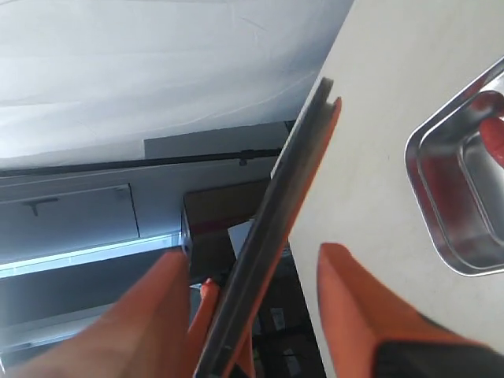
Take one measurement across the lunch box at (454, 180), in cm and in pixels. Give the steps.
True size ~ 16.1 cm
Edges: (454, 97), (454, 271)
Apparent size = 271 - 97 = 174 px
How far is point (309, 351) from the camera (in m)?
1.618
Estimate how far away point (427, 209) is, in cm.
39.8
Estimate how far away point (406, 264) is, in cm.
53.4
